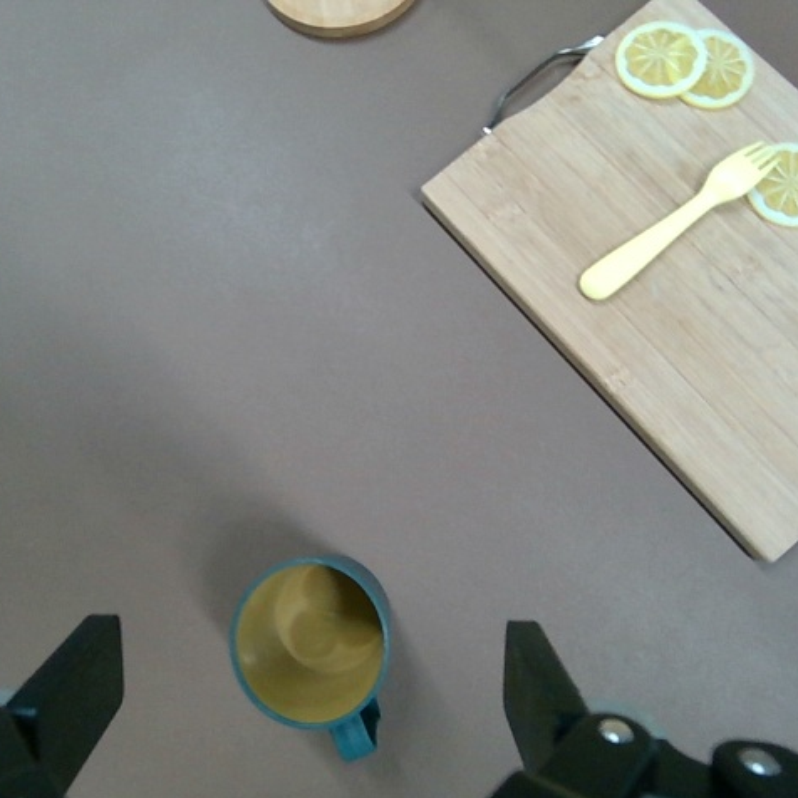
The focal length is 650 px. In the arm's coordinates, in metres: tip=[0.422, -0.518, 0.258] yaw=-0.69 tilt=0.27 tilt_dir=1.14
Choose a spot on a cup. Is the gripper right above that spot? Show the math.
Cup: pixel (310, 641)
Where the gripper would land: (367, 581)
Offset right in the image ≈ -0.039 m
Offset up in the image ≈ -0.039 m
Image right, in the arm's axes = (cos(yaw), sin(yaw)) = (cos(-0.69), sin(-0.69)) = (0.771, -0.637)
Image up, in the arm's axes = (-sin(yaw), cos(yaw)) = (0.637, 0.771)
Move = offset right × image right + offset up × image up = -0.039 × (0.771, -0.637) + (-0.039) × (0.637, 0.771) = (-0.055, -0.005) m
Goal = tip + move = (0.422, -0.518) + (-0.055, -0.005) = (0.367, -0.523) m
Distance to move = √((-0.055)² + (-0.005)²) = 0.055 m
Lined up (within 0.02 m)? 0.055 ≥ 0.02, so no
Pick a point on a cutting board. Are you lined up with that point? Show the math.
Cutting board: pixel (740, 352)
Where the gripper would land: (367, 581)
Offset right in the image ≈ 0.240 m
Offset up in the image ≈ 0.136 m
Image right, in the arm's axes = (cos(yaw), sin(yaw)) = (cos(-0.69), sin(-0.69)) = (0.771, -0.637)
Image up, in the arm's axes = (-sin(yaw), cos(yaw)) = (0.637, 0.771)
Move = offset right × image right + offset up × image up = 0.240 × (0.771, -0.637) + 0.136 × (0.637, 0.771) = (0.272, -0.048) m
Goal = tip + move = (0.422, -0.518) + (0.272, -0.048) = (0.694, -0.566) m
Distance to move = √(0.272² + (-0.048)²) = 0.276 m
Lined up (within 0.02 m)? 0.276 ≥ 0.02, so no
